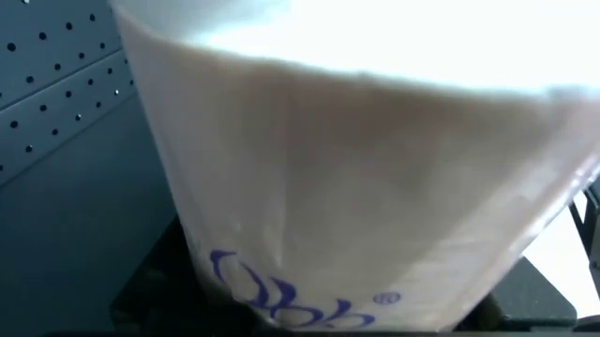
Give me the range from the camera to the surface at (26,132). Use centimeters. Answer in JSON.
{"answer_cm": 23}

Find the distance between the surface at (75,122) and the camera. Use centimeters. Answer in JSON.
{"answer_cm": 26}

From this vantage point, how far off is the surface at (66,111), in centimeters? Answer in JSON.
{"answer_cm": 26}

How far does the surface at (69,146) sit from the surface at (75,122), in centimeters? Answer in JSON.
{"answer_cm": 2}

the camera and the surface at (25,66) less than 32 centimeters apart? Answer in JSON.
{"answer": true}

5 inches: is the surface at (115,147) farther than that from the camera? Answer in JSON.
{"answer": true}

